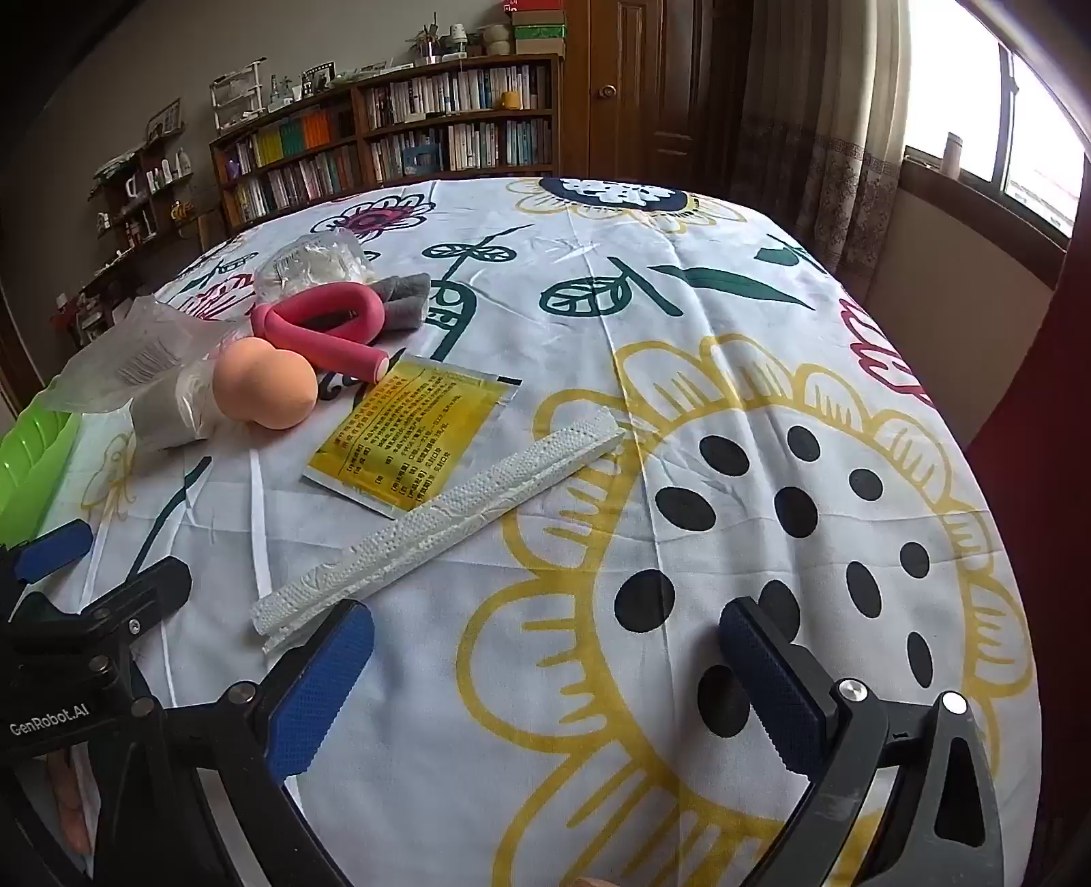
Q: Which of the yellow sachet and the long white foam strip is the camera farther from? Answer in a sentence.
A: Between the yellow sachet and the long white foam strip, the greater distance from the camera belongs to the yellow sachet.
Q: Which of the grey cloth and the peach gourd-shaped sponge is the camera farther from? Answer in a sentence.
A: Between the grey cloth and the peach gourd-shaped sponge, the greater distance from the camera belongs to the grey cloth.
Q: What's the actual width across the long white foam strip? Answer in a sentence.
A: The real width of the long white foam strip is roughly 16 mm.
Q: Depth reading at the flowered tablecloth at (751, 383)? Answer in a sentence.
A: The camera sees the flowered tablecloth at a depth of 170 mm.
